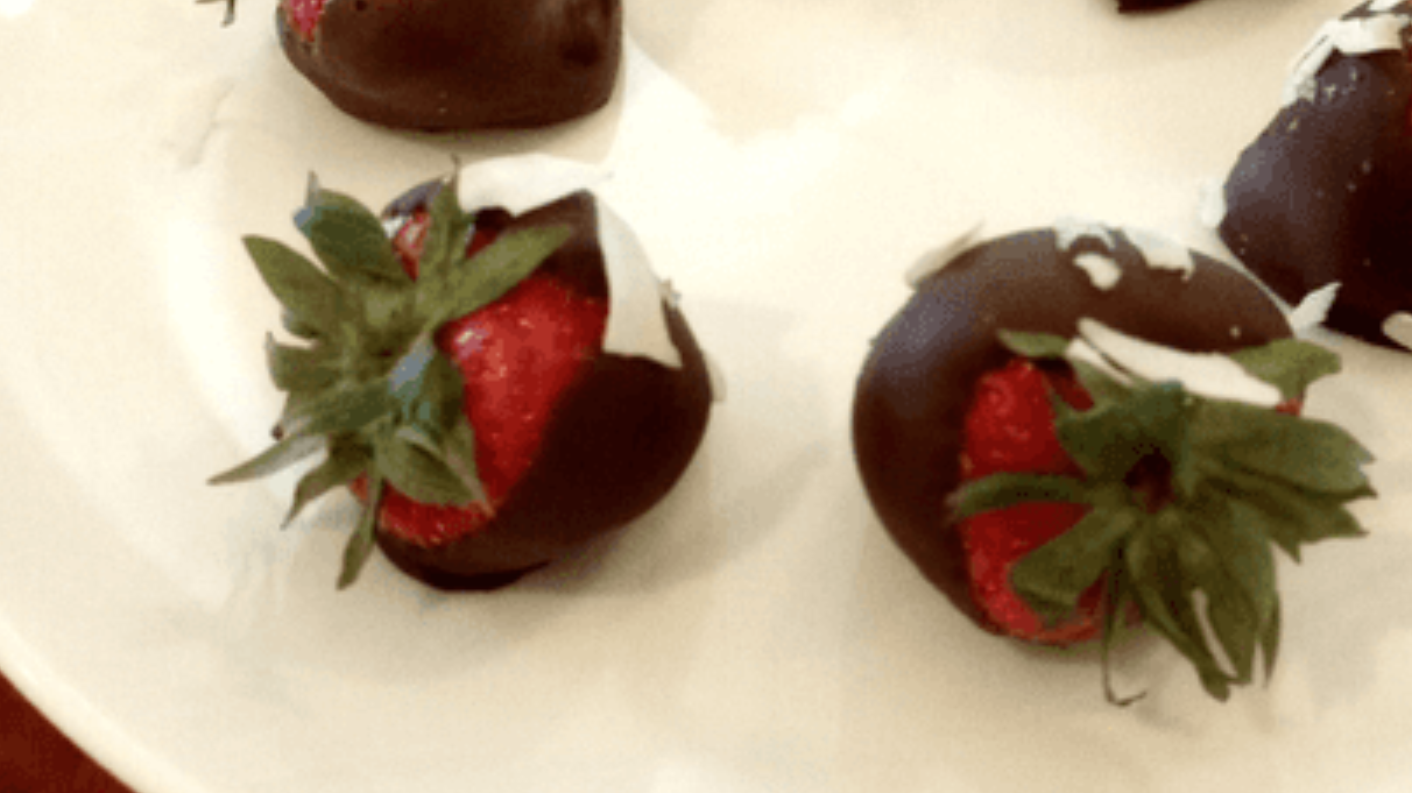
From the lens, the white coconut flake located at (613,242) is about 24 cm away.
